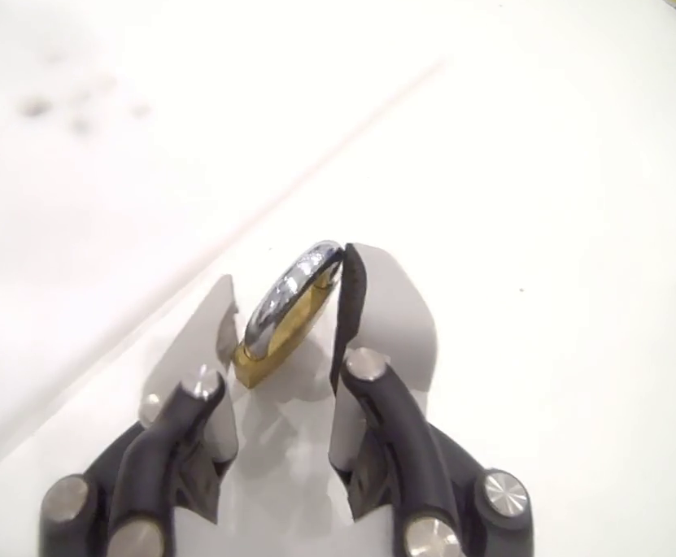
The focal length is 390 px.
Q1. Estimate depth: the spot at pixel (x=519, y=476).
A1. 15 centimeters

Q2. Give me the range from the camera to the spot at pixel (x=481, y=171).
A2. 20 centimeters

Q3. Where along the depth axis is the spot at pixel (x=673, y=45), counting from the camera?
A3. 29 centimeters

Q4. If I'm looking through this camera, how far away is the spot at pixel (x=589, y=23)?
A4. 28 centimeters

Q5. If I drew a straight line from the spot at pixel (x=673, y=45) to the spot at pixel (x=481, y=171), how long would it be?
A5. 23 centimeters

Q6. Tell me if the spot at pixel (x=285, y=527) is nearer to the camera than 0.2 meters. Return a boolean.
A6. true

